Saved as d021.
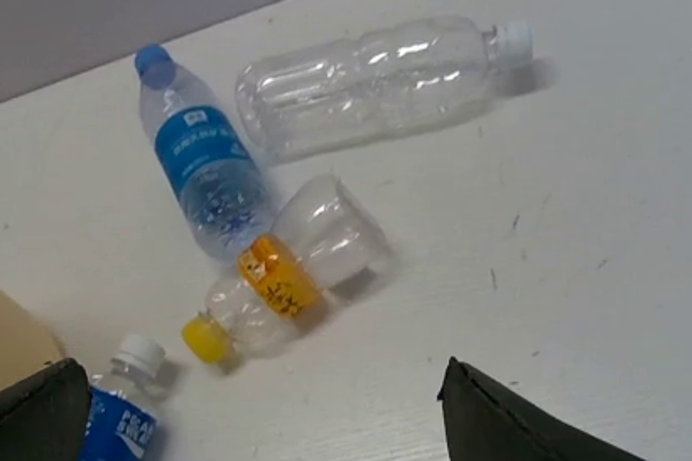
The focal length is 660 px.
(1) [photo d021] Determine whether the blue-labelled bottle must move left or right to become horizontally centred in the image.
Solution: right
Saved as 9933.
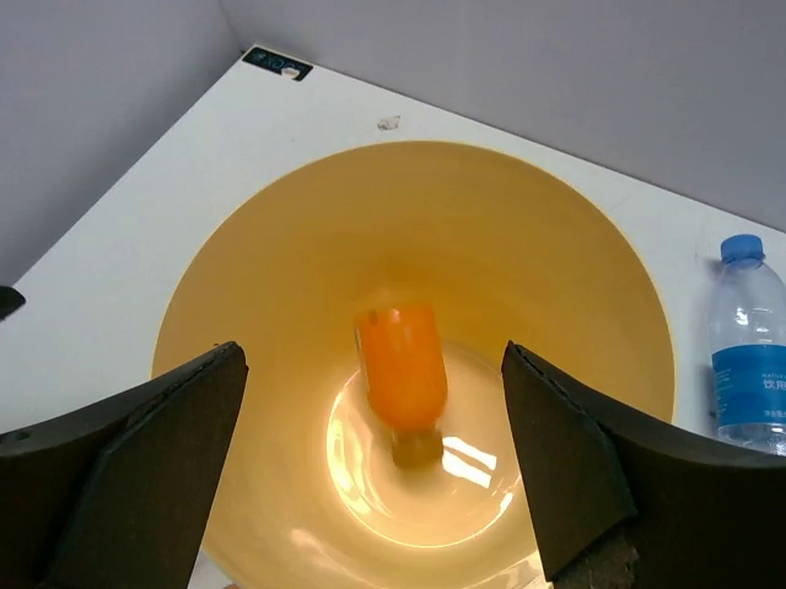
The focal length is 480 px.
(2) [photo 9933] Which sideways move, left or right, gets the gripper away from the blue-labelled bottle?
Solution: left
